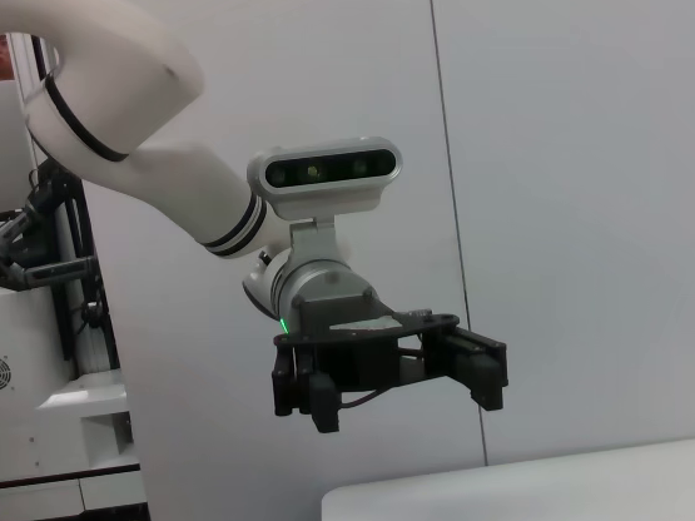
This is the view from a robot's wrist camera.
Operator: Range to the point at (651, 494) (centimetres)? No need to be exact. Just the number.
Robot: 77
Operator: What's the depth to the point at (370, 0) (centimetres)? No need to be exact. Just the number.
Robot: 80
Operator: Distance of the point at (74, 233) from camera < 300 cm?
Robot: yes
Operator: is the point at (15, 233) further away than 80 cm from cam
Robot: yes
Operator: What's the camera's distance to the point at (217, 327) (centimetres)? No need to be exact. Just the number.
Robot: 85
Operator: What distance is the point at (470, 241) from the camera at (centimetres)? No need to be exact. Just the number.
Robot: 85
